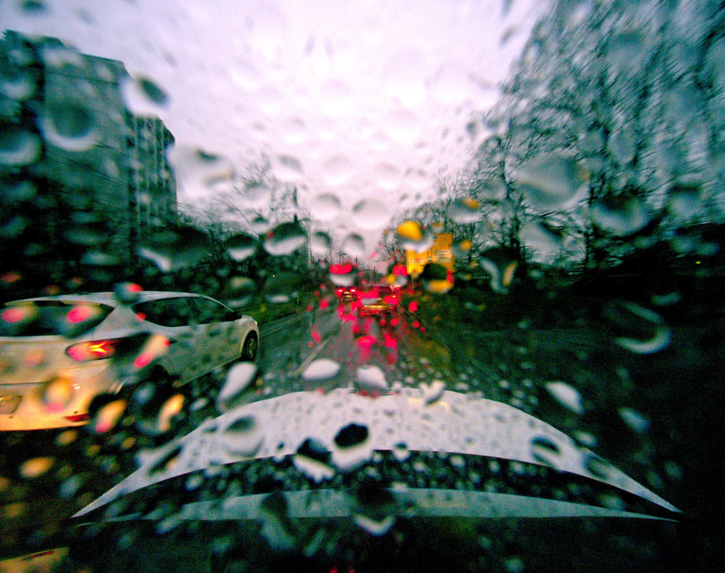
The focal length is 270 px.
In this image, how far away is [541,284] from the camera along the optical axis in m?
29.1

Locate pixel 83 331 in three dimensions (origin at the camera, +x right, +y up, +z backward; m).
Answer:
(-2.57, -0.42, -2.46)

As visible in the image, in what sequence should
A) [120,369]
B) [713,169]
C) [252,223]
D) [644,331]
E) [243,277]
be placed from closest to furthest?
1. [120,369]
2. [713,169]
3. [644,331]
4. [252,223]
5. [243,277]

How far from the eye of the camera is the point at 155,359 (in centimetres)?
315

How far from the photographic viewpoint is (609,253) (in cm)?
1956

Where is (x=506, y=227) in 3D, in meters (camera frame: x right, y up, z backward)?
(9.75, 4.00, -18.99)

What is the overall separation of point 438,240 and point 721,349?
638 inches

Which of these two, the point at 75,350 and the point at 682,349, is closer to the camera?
the point at 75,350

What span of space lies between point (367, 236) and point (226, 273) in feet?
142

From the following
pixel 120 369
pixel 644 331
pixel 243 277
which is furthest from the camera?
pixel 243 277

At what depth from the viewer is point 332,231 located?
24.8m

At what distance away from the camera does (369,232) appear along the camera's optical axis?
68.5 feet

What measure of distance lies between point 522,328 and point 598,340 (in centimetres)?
245

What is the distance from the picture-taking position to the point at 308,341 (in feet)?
24.1

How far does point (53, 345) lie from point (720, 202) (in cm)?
757

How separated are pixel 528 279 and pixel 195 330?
34.5m

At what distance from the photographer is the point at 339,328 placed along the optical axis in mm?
11456

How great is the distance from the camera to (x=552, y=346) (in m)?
5.95

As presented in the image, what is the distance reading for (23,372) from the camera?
2.03 m

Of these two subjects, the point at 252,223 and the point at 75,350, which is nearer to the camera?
the point at 75,350

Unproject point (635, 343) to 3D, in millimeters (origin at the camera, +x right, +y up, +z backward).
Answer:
(5699, -1224, -5758)

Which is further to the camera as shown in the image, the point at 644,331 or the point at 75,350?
the point at 644,331

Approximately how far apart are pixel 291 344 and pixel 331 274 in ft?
89.7
